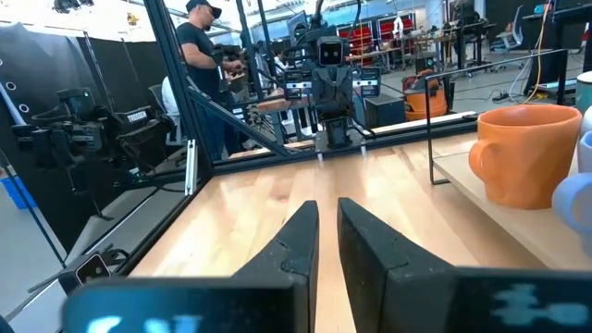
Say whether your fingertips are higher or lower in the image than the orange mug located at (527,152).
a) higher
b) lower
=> b
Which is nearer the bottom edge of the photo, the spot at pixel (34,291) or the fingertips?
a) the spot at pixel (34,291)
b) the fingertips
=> a
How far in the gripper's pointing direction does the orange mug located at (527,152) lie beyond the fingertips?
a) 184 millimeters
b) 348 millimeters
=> a
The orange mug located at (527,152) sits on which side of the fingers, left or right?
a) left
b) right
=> b
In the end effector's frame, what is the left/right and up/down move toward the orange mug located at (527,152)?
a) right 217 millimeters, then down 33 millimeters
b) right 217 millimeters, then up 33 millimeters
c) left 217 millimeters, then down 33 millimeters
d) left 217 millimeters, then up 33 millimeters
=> a
